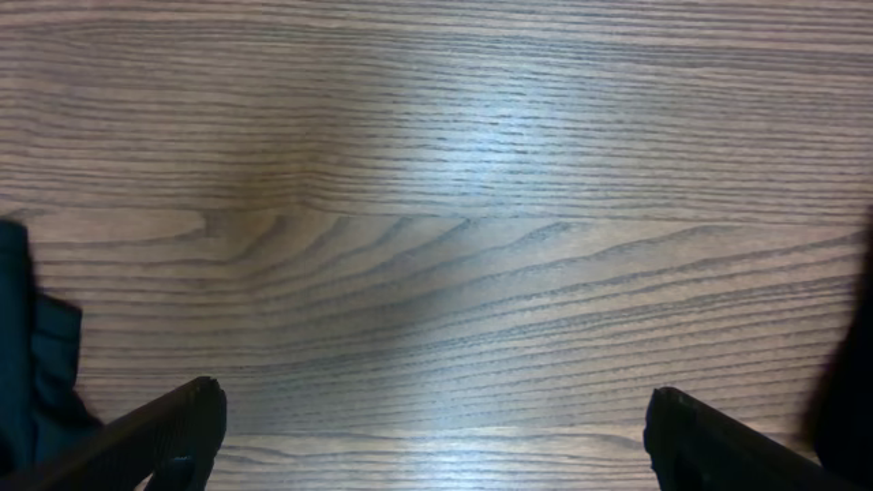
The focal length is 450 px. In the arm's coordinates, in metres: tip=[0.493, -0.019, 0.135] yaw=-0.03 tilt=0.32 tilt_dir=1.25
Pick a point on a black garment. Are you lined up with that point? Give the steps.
Black garment: at (47, 420)
Where the gripper would land: (412, 270)
Gap right in the image ≈ -0.180 m
Gap up in the image ≈ -0.072 m
Image right, in the arm's axes = (cos(yaw), sin(yaw)) = (cos(-0.03), sin(-0.03)) = (1.000, -0.030)
Image up, in the arm's axes = (-sin(yaw), cos(yaw)) = (0.030, 1.000)
Move = gap right × image right + gap up × image up = -0.180 × (1.000, -0.030) + (-0.072) × (0.030, 1.000) = (-0.182, -0.067) m
New position = tip + move = (0.493, -0.019) + (-0.182, -0.067) = (0.311, -0.086) m
Distance to move = √((-0.182)² + (-0.067)²) = 0.194 m
Lined up (within 0.02 m)? 0.194 ≥ 0.02, so no
